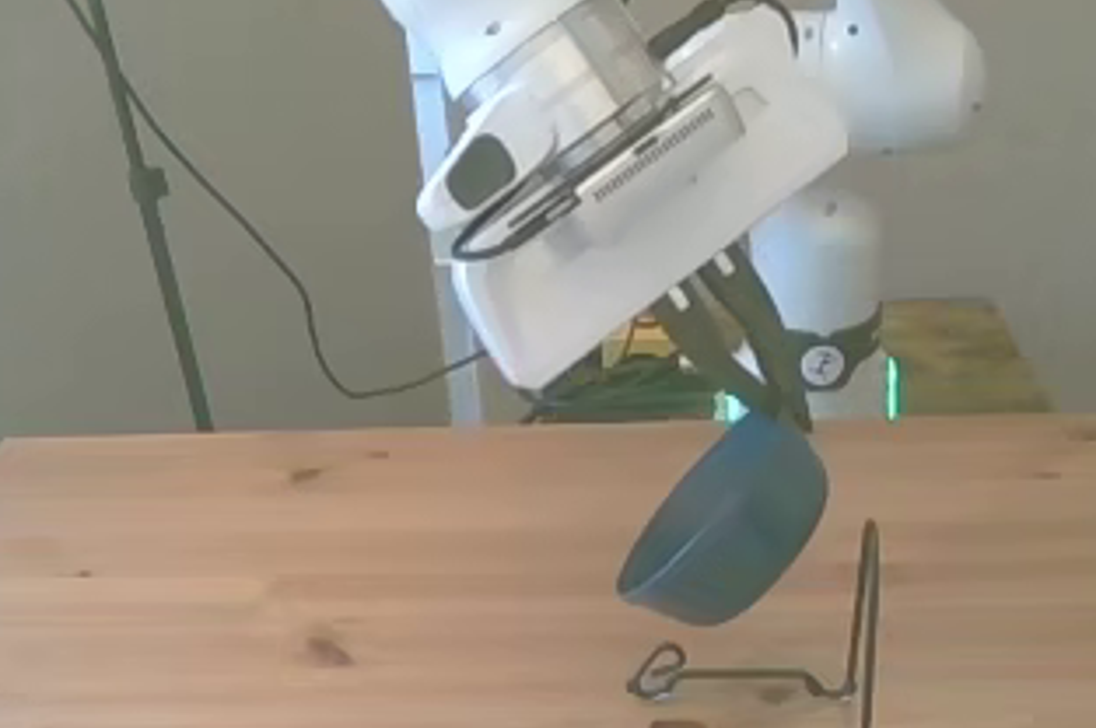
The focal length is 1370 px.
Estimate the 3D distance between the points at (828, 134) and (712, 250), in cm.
7.6
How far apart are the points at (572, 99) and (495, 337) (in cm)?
10.9
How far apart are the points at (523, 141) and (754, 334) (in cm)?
14.5
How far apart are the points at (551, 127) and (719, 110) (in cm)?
8.7
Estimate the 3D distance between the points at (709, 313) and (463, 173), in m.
0.14
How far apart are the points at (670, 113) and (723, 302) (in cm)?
9.0
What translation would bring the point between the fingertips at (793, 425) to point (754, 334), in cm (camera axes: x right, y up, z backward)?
-2.2, 4.2, 2.4
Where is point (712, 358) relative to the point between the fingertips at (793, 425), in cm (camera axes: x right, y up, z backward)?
-4.2, 3.0, 2.6
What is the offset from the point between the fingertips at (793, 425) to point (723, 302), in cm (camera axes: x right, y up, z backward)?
-3.7, 5.6, 3.0
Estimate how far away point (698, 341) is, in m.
0.65
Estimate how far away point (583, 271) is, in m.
0.63
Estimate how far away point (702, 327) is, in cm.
65.3
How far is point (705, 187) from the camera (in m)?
0.64
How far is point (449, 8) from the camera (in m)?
0.58
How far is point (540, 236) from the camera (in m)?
0.62
